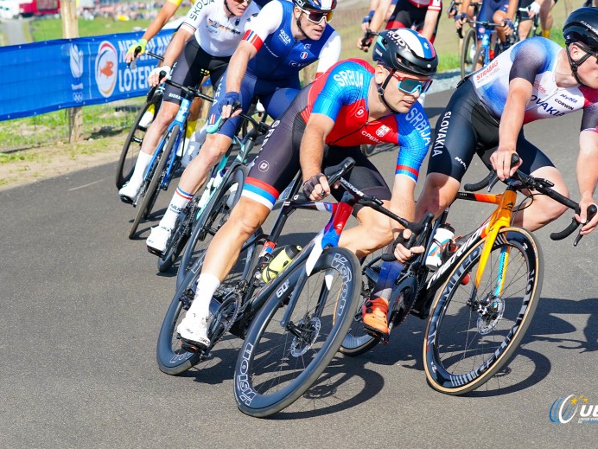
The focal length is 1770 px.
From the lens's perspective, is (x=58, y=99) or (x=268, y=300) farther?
(x=58, y=99)

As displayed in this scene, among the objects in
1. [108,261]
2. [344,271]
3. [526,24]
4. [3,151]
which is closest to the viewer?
[344,271]

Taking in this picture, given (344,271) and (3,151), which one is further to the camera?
(3,151)

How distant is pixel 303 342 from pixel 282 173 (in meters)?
1.41

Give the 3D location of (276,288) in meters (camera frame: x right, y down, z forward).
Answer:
(-0.12, 0.34, 9.52)

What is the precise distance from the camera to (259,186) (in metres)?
10.3

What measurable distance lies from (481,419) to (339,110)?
6.34 ft

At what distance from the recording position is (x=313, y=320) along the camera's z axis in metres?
9.34

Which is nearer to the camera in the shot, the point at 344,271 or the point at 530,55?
the point at 344,271

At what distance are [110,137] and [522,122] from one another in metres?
17.4

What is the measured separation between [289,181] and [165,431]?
2.10 meters

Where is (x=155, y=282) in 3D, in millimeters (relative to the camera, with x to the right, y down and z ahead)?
(-1153, 464, 14182)

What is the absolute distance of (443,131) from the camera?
1199cm

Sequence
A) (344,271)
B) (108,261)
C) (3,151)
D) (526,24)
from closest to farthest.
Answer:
(344,271) → (108,261) → (3,151) → (526,24)

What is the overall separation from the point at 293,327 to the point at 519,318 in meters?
1.18

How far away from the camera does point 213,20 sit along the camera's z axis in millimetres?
16908

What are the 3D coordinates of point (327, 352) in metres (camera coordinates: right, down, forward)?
(0.13, 0.61, 8.44)

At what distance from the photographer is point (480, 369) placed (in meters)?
9.45

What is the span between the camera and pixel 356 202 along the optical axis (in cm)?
914

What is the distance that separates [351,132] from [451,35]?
148ft

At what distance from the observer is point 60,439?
8838 millimetres

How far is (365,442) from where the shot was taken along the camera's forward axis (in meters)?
8.73

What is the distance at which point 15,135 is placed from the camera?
2671 cm
